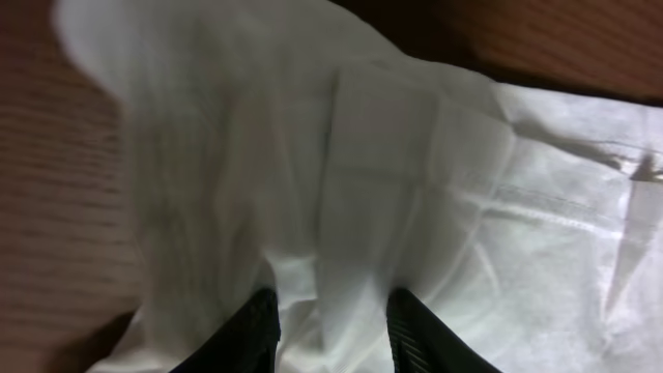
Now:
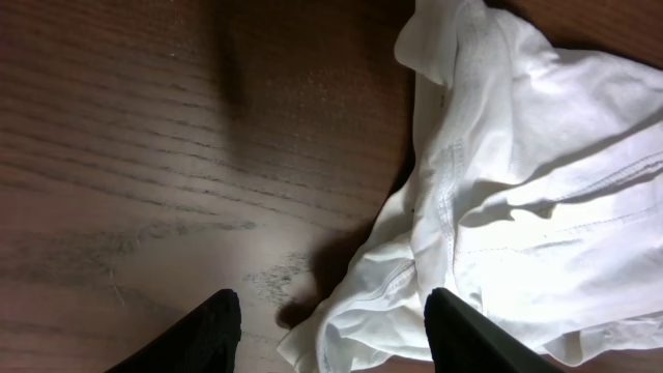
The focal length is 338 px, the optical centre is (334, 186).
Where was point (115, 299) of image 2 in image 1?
out of view
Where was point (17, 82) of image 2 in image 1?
out of view
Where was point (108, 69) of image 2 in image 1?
[39, 213]
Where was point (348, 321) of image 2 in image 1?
out of view
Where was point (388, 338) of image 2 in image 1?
out of view
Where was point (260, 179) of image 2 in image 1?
hidden
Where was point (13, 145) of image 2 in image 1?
out of view
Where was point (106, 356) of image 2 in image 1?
out of view
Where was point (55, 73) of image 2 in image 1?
out of view
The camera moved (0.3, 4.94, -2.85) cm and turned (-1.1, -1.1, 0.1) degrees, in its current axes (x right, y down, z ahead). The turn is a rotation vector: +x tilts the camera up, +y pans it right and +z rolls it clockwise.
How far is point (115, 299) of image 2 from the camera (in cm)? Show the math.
Match in image 1: out of view, so can't triangulate
Depth by eye ≈ 16.1 cm
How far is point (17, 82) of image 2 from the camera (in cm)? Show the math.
Match in image 1: out of view, so can't triangulate
Depth by eye ≈ 12.0 cm
